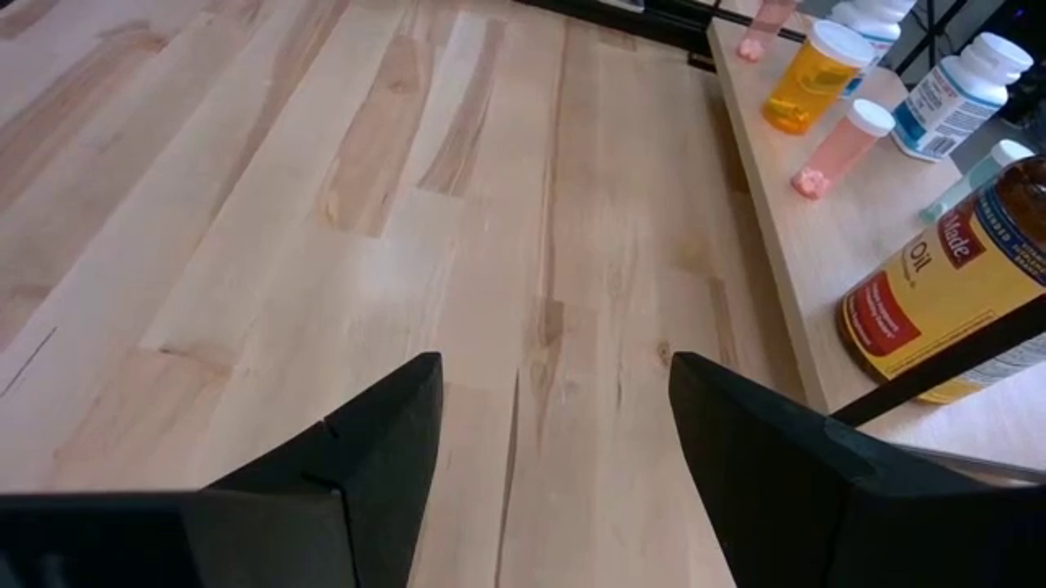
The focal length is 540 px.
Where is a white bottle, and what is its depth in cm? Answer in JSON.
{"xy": [956, 97], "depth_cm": 38.0}
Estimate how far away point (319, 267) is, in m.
0.286
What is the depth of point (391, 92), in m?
0.388
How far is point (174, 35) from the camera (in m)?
0.369
